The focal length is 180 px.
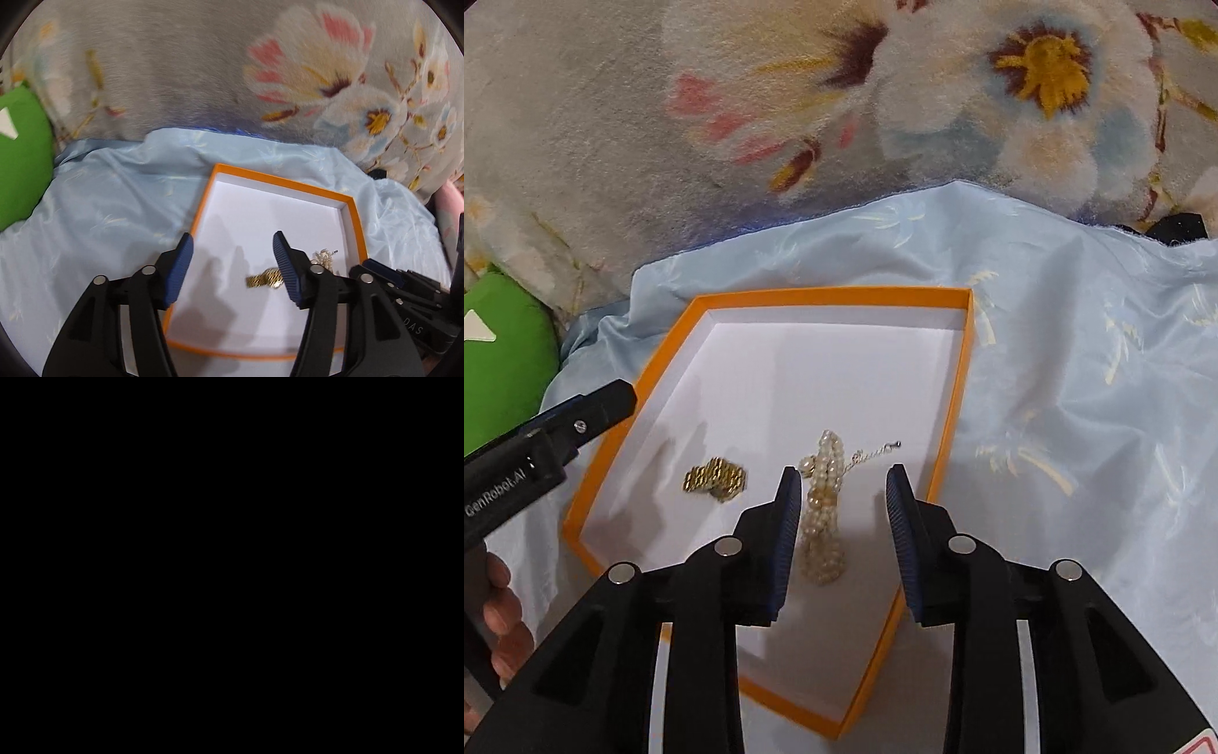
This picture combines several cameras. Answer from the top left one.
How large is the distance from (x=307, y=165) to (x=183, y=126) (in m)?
0.20

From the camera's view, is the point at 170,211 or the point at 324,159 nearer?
the point at 170,211

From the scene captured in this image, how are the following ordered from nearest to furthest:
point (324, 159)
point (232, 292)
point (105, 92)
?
1. point (232, 292)
2. point (105, 92)
3. point (324, 159)

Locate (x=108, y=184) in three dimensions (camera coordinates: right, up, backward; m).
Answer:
(-0.168, 0.005, -0.201)

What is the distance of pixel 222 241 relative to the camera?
0.614 feet

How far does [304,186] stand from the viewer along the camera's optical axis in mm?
226

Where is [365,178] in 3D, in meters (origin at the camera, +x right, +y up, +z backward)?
(0.240, 0.018, -0.256)

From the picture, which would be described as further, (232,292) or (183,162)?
(183,162)

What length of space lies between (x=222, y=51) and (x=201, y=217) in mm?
200

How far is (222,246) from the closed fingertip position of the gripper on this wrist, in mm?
60

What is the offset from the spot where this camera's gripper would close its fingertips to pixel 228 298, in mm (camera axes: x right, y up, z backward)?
(-3, -72, -19)

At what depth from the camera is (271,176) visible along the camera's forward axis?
0.23 meters

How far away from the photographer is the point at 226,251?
0.18 m

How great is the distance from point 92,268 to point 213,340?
0.451 feet

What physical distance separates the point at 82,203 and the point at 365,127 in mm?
466

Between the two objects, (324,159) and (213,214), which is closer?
(213,214)

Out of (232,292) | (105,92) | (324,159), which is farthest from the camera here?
(324,159)

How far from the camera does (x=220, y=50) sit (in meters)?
0.17

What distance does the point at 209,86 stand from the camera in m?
0.21

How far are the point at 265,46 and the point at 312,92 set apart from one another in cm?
9.6

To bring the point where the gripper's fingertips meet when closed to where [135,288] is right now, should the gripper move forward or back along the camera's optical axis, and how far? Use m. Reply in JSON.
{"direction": "back", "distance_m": 0.069}

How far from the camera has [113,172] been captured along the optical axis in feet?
0.69

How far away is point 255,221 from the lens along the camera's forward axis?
21.4 centimetres

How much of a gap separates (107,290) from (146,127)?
0.25 m

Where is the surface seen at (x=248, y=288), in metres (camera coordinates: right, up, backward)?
(0.017, -0.101, -0.160)

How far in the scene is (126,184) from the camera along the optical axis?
0.667 feet

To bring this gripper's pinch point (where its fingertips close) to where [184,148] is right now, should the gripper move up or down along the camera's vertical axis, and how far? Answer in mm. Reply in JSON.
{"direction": "up", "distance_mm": 84}
